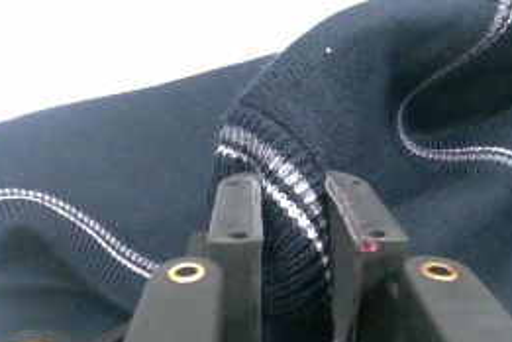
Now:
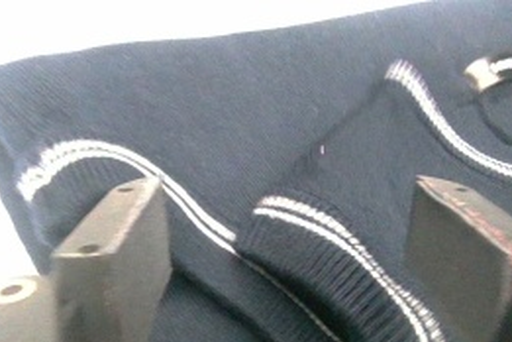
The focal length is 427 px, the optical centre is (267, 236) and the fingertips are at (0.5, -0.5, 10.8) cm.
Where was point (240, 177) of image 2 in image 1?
[159, 211]
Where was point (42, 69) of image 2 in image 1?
out of view
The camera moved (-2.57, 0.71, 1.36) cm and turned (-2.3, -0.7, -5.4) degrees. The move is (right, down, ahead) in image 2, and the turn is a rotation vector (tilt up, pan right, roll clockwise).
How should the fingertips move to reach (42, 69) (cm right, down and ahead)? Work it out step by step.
Same point in image 1: out of view, so can't triangulate
Estimated depth ≈ 16.6 cm
Right of the camera = (x − centre x) × depth / focal length = (42 − 267) × 16.6 / 427 = -8.7 cm
Down from the camera = (y − centre y) × depth / focal length = (69 − 236) × 16.6 / 427 = -6.5 cm
Offset = (right, down, depth) − fingertips = (-8.7, -6.5, 16.6) − (0.5, -0.5, 10.8) = (-9.2, -6.0, 5.8) cm
Is that point where the fingertips would close? no
